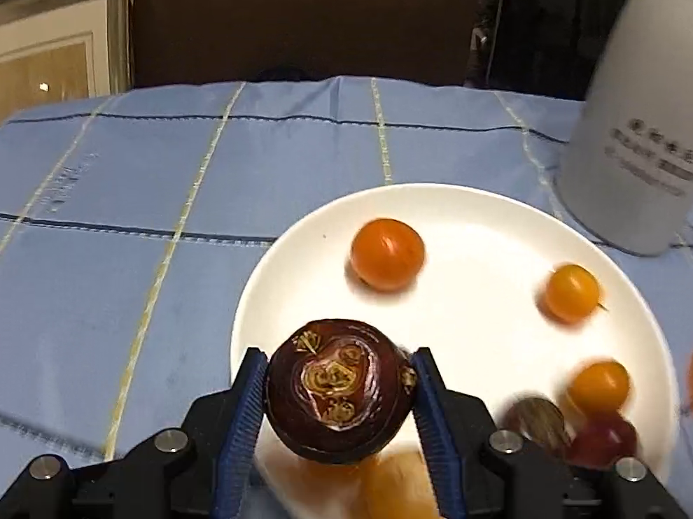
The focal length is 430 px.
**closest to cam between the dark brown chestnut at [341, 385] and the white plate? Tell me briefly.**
The dark brown chestnut, I think.

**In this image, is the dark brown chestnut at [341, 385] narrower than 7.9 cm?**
yes

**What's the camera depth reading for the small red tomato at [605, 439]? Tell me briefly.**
Its depth is about 16.1 cm.

